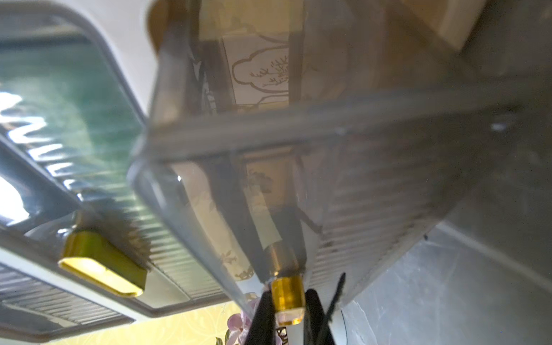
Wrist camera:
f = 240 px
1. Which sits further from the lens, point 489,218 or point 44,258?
Point 44,258.
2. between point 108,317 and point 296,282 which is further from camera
Point 108,317.
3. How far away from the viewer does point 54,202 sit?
75 mm.
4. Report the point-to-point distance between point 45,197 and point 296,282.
84 mm.
